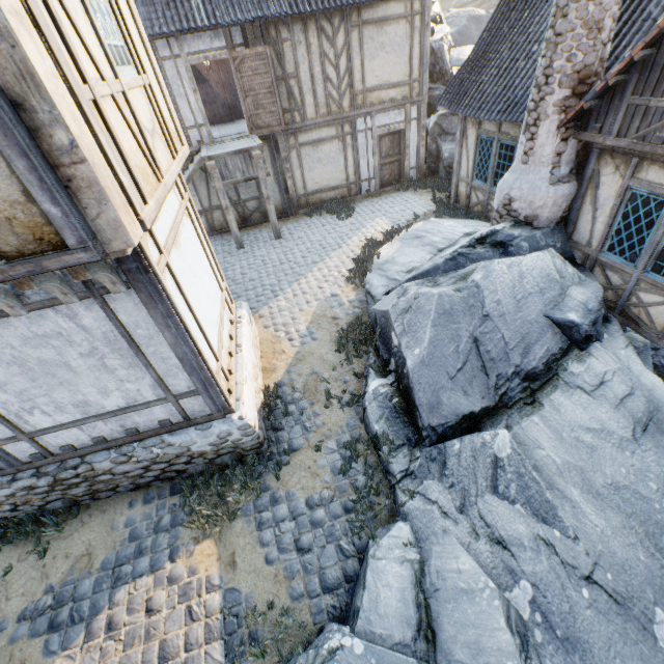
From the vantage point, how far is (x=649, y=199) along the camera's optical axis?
5.61 meters

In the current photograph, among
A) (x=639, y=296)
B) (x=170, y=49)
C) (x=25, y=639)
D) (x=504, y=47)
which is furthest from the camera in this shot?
(x=170, y=49)

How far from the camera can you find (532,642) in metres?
3.38

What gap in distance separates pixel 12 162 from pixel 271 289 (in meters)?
7.34

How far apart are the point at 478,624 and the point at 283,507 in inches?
107

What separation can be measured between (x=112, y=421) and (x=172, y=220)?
9.68 feet

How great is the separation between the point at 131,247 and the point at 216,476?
3.94m

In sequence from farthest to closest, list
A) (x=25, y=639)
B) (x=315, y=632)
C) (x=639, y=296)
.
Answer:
1. (x=639, y=296)
2. (x=25, y=639)
3. (x=315, y=632)

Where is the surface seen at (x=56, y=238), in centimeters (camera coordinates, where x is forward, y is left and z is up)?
(256, 212, 72)

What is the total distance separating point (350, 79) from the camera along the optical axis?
447 inches

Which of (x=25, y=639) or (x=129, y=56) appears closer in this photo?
(x=129, y=56)

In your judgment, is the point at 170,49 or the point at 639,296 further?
the point at 170,49

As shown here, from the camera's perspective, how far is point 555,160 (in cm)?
659

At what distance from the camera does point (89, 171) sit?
2.42m

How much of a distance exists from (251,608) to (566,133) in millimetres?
9272

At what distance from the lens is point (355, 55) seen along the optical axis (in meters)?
11.0

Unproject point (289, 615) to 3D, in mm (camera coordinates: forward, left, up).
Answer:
(3764, 476, -3217)

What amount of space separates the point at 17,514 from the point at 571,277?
10544 millimetres

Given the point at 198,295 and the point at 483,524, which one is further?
the point at 198,295

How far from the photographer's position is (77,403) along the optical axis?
4.35 m

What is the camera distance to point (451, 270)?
6.70 metres

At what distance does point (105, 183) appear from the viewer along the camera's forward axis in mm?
2547

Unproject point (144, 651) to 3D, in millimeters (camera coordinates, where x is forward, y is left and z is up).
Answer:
(3924, 2213, -3771)
